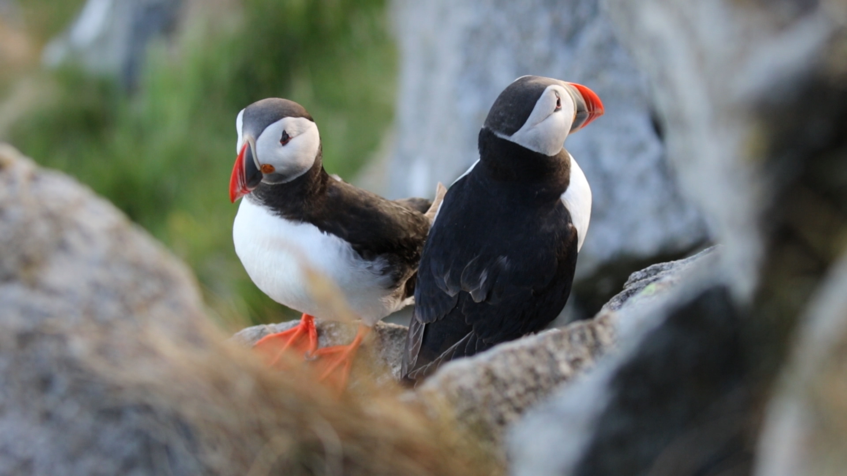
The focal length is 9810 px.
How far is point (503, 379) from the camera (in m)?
6.19
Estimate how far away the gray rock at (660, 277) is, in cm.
634.3
